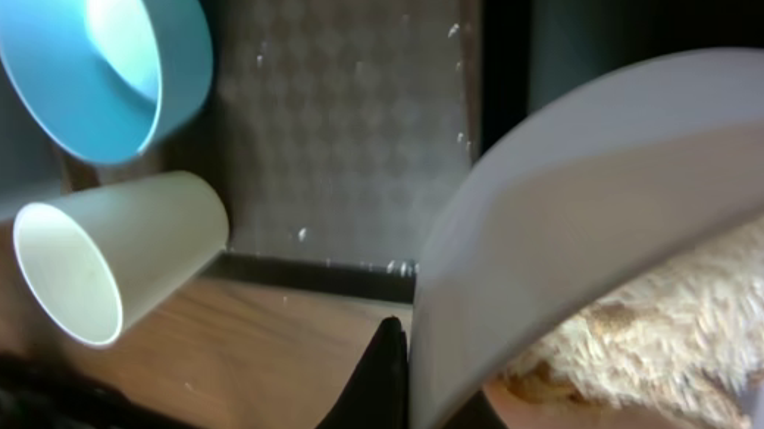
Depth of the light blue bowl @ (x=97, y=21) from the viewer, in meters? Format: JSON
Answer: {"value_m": 0.276}
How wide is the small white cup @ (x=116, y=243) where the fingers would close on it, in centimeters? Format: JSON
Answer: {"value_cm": 6.6}
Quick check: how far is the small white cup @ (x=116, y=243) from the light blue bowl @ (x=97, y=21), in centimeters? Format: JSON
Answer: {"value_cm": 14.2}
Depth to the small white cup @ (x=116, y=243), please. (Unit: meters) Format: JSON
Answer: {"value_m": 0.220}
